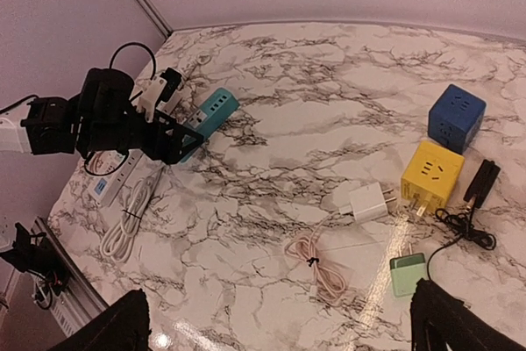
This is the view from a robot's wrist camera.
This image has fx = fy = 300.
**In an upside-down mirrored copy of this picture, flipped only top to bottom, which half holds the green charger: left or right?
a) left
b) right**
b) right

**In pixel coordinates with the origin at the top-left and y increasing downward, which has the smaller y value: the black adapter or the blue cube seen at (457, 118)?
a) the blue cube
b) the black adapter**
a) the blue cube

**Would a gripper nudging the green charger straight to the image's vertical midline push it left or right?
a) right
b) left**
b) left

**Would telling the robot to swing its gripper rightward in the camera frame send it away from it or toward it, with respect to the black adapter?
a) toward it
b) away from it**
a) toward it

**Would packing the blue cube seen at (457, 118) away shrink the tally of items left of the gripper in the camera's view?
a) yes
b) no**
b) no

